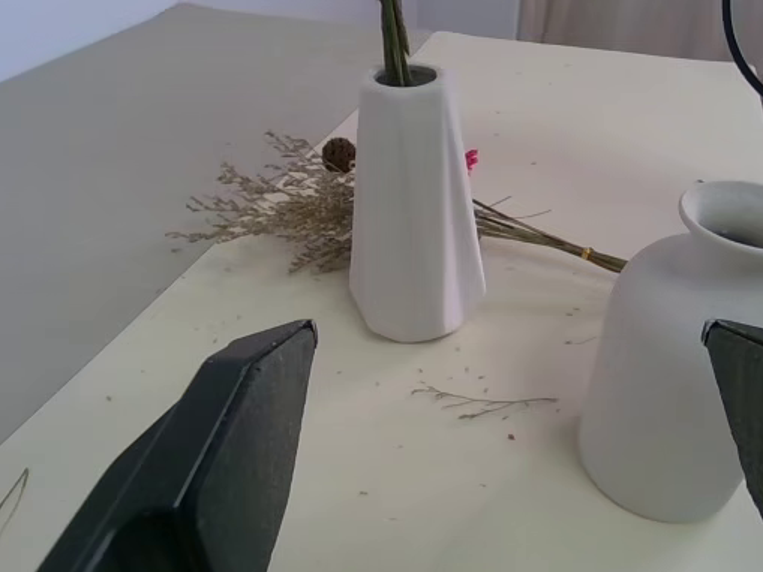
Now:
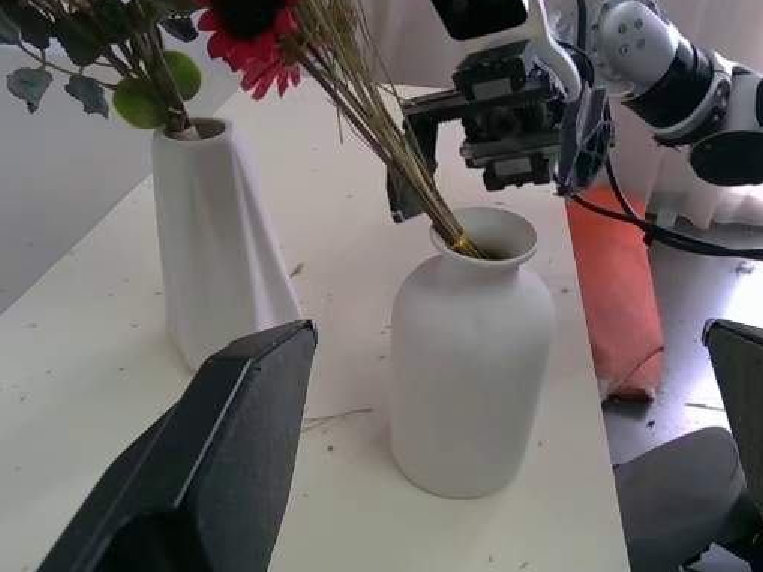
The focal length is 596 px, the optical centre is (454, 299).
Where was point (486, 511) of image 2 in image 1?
[689, 540]
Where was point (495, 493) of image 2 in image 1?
[700, 520]
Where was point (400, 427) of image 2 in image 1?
[600, 429]
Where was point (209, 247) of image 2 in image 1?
[404, 206]
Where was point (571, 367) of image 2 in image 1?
out of view
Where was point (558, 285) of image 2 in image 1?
out of view
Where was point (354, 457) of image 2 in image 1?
[536, 451]
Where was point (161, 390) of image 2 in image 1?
[338, 349]
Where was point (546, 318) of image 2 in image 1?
out of view
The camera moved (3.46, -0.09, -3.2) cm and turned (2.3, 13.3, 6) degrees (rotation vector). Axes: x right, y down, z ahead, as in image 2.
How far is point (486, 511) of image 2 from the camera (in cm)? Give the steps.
Match in image 1: (689, 540)
Lens distortion: small
With the camera's turn undone = (689, 540) rotated by (-2.3, -13.3, -6) degrees = (566, 534)
Disparity in x = 566 - 486 = 80 px
Pixels from centre = 566 - 454 = 112 px
Depth = (focal length * move right - pixels from centre * move ahead) / disparity = (596 * 3.46 - 112 * (-3.2)) / 80 = (2062.16 - (-358.4)) / 80 = 2420.56 / 80 = 30.3 cm
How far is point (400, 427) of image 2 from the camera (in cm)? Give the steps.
Match in image 1: (600, 429)
Lens distortion: small
With the camera's turn undone = (600, 429) rotated by (-2.3, -13.3, -6) degrees = (473, 441)
Disparity in x = 473 - 400 = 73 px
Pixels from centre = 473 - 454 = 19 px
Depth = (focal length * move right - pixels from centre * move ahead) / disparity = (596 * 3.46 - 19 * (-3.2)) / 73 = (2062.16 - (-60.8)) / 73 = 2122.96 / 73 = 29.1 cm
